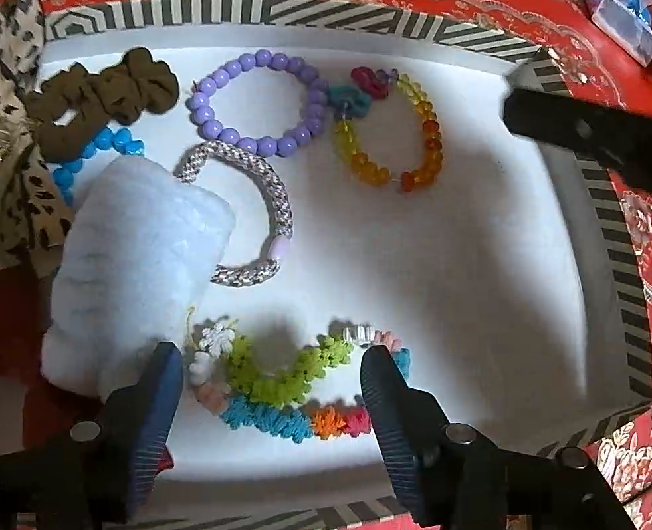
Question: Between the white fluffy scrunchie seen at (135,256) and the brown scrunchie seen at (104,99), which is nearer the lens?
Answer: the white fluffy scrunchie

Question: What distance separates the leopard-print bow seen at (19,121) from the camera (metres)?
Answer: 0.136 m

Question: Who's closer to the camera, point (12,210) or point (452,429)?
Answer: point (452,429)

Question: So which is further, point (140,357) or point (166,109)?
Answer: point (166,109)

Question: Estimate the distance from the camera to point (175,261). In metres, please.
Answer: 0.120 m

Question: Tell me how far into the scene point (425,74) sits, measured from the camera. In metres, please.
Answer: 0.223 m

Question: How far does the camera sit from point (173,38) (metres)?
Answer: 0.182 m

